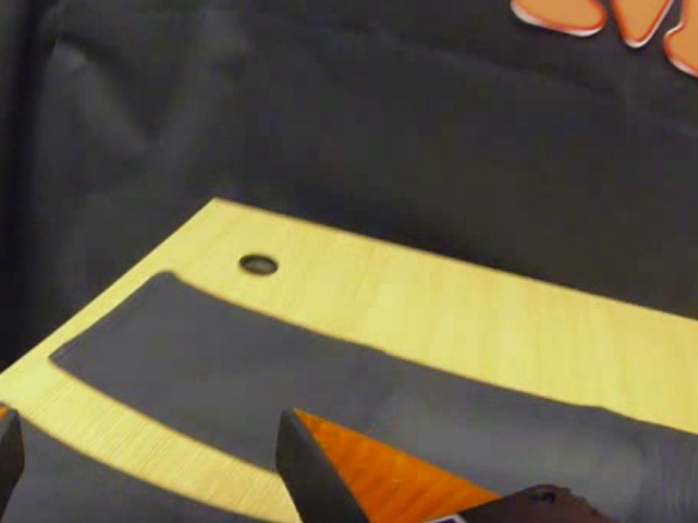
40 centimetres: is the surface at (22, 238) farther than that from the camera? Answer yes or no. Yes.
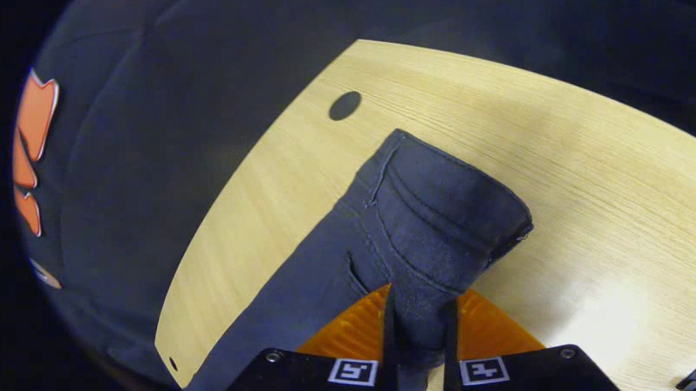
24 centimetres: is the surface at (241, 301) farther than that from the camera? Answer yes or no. Yes.
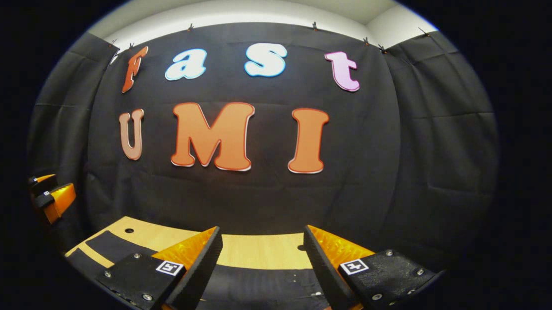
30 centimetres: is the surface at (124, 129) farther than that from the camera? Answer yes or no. Yes.
